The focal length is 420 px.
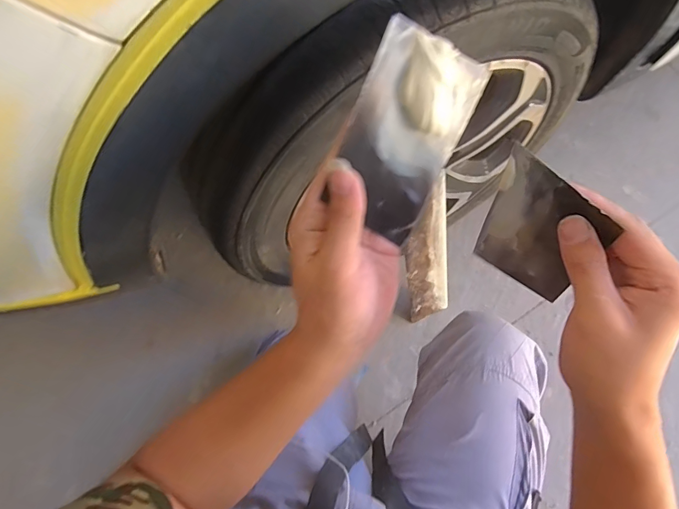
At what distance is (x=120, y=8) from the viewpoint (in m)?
0.233

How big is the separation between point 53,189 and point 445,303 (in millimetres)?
724

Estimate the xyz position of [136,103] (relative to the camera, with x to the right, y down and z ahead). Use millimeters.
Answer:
(-124, -94, 280)

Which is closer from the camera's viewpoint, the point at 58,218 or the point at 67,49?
the point at 67,49

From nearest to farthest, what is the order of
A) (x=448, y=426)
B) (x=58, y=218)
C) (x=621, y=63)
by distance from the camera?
(x=58, y=218) < (x=448, y=426) < (x=621, y=63)

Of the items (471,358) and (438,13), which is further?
(471,358)

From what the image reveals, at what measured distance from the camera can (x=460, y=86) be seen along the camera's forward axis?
0.797 feet

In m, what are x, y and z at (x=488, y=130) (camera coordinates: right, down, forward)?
(0.227, -0.185, 0.601)

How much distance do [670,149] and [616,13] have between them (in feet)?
1.969

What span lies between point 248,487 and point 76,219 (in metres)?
0.257

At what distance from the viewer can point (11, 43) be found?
8.90 inches

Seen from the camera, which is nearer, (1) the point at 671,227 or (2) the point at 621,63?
(2) the point at 621,63

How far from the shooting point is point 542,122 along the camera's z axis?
2.226ft

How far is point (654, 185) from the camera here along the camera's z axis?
3.164 ft

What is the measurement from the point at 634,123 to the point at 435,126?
1.104 metres

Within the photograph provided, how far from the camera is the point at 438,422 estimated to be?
532 millimetres

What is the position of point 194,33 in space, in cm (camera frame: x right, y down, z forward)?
(-8.1, -12.8, 25.5)

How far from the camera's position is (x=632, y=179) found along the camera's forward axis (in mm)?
974

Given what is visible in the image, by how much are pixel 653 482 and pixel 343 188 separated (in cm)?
25.5

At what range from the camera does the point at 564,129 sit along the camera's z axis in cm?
101.0

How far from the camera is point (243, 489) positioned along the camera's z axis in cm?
36.7

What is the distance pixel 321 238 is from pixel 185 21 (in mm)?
143

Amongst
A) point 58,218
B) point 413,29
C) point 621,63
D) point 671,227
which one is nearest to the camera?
point 413,29
